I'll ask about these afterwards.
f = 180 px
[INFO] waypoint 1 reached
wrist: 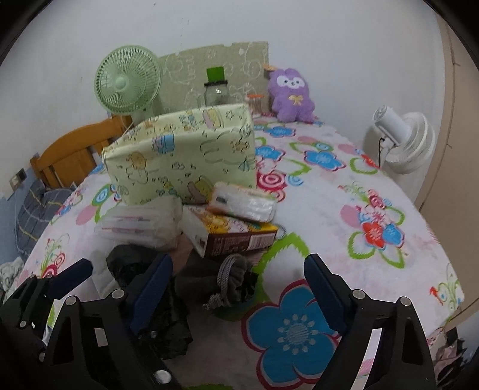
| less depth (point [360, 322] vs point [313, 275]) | point [360, 322] |
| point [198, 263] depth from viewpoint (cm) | 13 |
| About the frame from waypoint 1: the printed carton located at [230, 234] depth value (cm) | 13 |
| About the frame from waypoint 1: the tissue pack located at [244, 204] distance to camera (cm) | 15 |
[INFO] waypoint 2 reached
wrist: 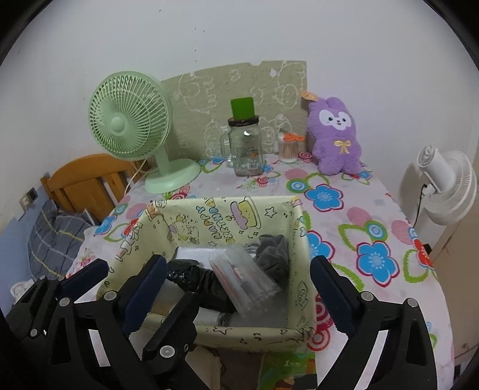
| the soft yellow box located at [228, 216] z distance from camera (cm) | 23 |
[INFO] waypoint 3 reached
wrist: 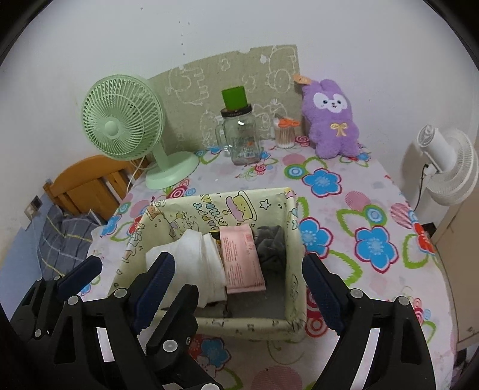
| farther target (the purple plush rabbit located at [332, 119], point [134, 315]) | purple plush rabbit located at [332, 119] |
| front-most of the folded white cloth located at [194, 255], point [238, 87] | folded white cloth located at [194, 255] |
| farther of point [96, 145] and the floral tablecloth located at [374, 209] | point [96, 145] |
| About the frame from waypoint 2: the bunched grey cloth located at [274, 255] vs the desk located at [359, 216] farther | desk |
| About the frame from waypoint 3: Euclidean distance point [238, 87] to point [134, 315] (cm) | 42 |
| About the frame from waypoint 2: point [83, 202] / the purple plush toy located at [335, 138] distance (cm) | 112 |
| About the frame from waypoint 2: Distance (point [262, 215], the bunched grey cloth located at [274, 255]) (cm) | 5 |
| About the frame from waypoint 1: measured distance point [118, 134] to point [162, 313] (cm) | 76 |
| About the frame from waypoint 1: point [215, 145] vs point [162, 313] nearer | point [162, 313] |
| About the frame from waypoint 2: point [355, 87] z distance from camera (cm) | 37 |
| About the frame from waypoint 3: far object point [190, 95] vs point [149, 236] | point [190, 95] |
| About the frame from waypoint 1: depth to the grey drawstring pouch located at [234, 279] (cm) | 12 |
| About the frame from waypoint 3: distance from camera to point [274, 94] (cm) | 44 |
